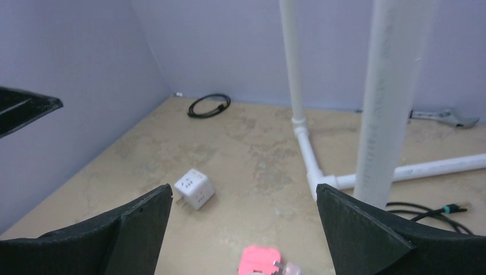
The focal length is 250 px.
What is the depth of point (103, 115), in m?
0.802
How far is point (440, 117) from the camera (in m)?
0.565
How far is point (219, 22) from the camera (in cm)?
72.0
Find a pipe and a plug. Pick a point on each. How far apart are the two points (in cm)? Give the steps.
Pipe: pixel (402, 17), depth ≈ 11.1 cm
Plug: pixel (193, 185), depth ≈ 50.2 cm
Offset across the image ≈ 23.2 cm
Depth offset = 50.2 - 11.1 = 39.1 cm
Straight-line distance = √(offset across the image² + depth offset²) = √(23.2² + 39.1²) = 45.5 cm
